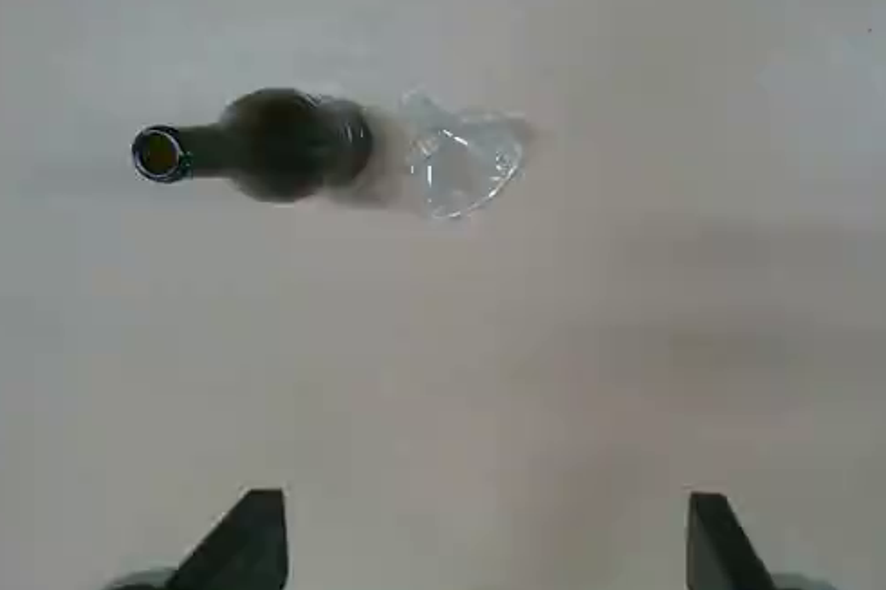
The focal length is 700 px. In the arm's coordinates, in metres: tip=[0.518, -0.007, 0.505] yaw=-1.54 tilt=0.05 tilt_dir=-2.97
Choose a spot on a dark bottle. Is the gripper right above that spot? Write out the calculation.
Dark bottle: at (286, 145)
Spot straight below the gripper: (524, 238)
Offset right in the image ~ -0.162 m
Offset up in the image ~ 0.084 m
Image right, in the arm's axes = (cos(yaw), sin(yaw)) = (cos(-1.54), sin(-1.54)) = (0.031, -1.000)
Image up, in the arm's axes = (-sin(yaw), cos(yaw)) = (1.000, 0.031)
Move = offset right * image right + offset up * image up = -0.162 * (0.031, -1.000) + 0.084 * (1.000, 0.031) = (0.079, 0.165) m
Goal = tip + move = (0.518, -0.007) + (0.079, 0.165) = (0.597, 0.158) m
Length of the move = sqrt(0.079**2 + 0.165**2) = 0.183 m
Lined up (within 0.02 m)? 0.183 >= 0.02, so no
